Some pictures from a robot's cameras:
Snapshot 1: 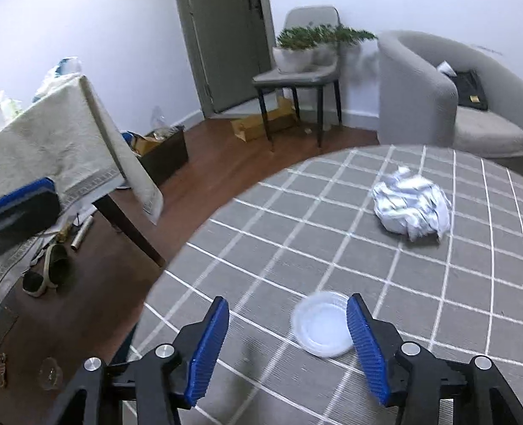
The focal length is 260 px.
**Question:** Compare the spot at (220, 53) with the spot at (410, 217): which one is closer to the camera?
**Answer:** The spot at (410, 217)

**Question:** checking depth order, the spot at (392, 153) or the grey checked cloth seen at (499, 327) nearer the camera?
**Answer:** The grey checked cloth seen at (499, 327)

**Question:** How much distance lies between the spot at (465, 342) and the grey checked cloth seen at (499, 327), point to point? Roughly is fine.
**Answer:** About 3cm

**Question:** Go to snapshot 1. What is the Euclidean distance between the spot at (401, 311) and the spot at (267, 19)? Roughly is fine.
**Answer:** About 186cm

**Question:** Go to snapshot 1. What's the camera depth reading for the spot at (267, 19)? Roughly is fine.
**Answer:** About 139cm

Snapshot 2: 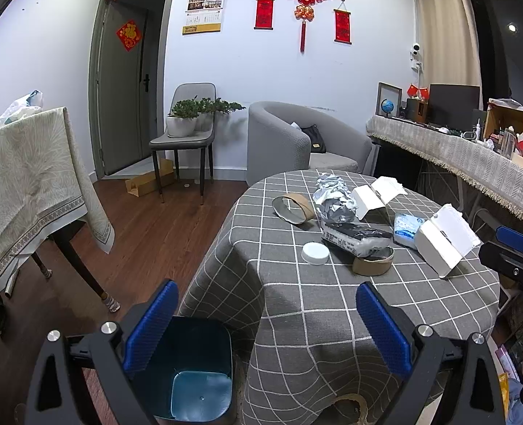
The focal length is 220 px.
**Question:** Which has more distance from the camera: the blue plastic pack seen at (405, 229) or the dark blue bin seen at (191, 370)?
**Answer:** The dark blue bin

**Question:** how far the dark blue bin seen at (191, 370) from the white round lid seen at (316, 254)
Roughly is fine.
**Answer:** About 57cm

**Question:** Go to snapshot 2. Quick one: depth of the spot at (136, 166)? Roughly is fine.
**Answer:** About 218cm

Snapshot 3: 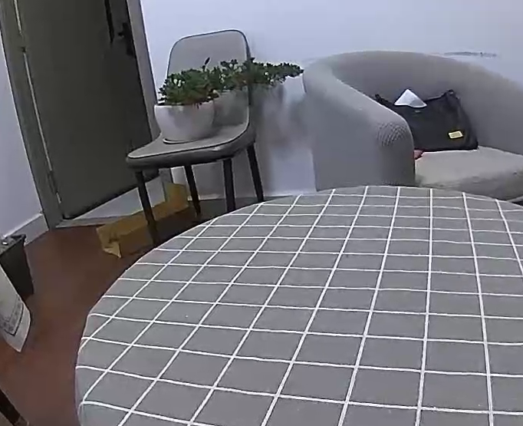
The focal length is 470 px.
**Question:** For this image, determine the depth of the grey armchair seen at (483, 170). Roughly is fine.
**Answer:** About 117cm

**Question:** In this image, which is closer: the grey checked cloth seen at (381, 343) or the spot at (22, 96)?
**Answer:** The grey checked cloth seen at (381, 343)

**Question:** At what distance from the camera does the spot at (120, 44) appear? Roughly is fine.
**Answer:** About 280cm

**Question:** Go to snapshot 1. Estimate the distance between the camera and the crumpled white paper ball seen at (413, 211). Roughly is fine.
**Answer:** About 16cm

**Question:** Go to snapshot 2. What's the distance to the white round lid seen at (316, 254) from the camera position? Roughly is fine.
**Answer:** About 23cm

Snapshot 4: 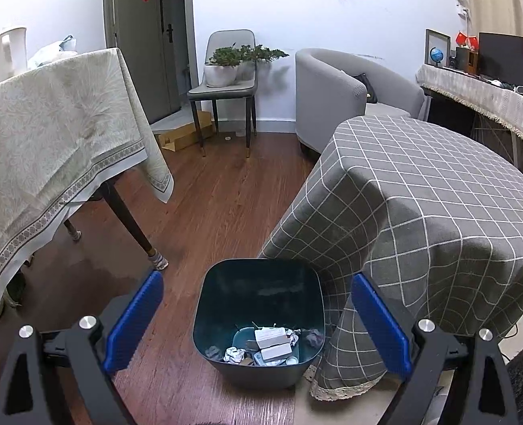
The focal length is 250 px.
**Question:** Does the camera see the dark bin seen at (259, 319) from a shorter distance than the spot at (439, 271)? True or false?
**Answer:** False

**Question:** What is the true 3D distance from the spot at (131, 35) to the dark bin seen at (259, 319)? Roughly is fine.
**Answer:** About 254cm

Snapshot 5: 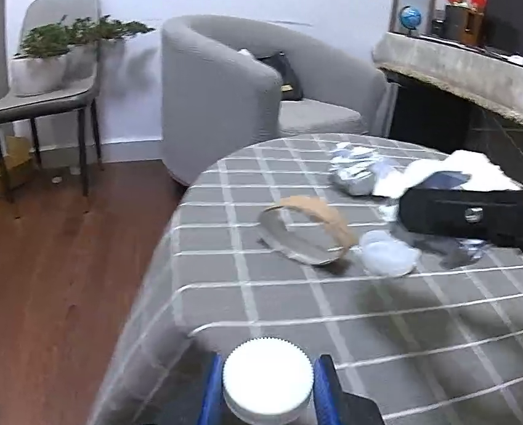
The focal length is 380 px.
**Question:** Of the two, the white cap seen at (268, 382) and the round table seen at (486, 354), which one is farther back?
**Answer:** The round table

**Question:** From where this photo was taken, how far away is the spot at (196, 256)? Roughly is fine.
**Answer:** About 23cm

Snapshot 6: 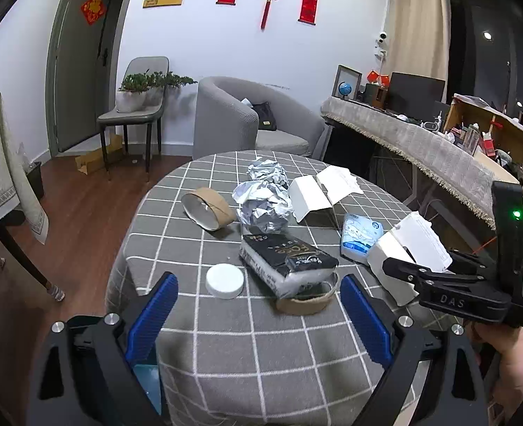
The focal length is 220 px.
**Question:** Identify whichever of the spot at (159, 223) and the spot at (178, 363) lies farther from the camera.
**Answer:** The spot at (159, 223)

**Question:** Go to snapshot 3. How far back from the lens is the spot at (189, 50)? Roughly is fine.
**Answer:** About 184cm

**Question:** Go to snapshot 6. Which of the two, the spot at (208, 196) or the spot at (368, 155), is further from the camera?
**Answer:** The spot at (368, 155)

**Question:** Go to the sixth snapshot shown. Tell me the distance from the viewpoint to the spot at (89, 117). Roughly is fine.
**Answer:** About 168cm

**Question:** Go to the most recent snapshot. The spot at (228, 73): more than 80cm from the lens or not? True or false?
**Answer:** True

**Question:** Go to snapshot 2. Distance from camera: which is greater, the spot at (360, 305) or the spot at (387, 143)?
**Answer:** The spot at (387, 143)

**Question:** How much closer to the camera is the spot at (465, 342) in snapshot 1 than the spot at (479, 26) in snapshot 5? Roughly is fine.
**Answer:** 138cm

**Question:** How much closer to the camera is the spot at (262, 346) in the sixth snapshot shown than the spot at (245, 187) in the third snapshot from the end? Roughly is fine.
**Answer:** 111cm

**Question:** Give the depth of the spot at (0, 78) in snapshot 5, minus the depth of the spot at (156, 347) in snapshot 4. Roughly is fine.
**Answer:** 78cm

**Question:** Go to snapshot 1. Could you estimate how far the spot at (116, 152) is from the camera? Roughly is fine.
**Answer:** About 53cm

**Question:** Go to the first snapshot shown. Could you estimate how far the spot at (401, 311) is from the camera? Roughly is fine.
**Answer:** About 14cm

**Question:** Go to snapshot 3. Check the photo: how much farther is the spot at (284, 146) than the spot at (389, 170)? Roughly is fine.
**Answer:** About 90cm

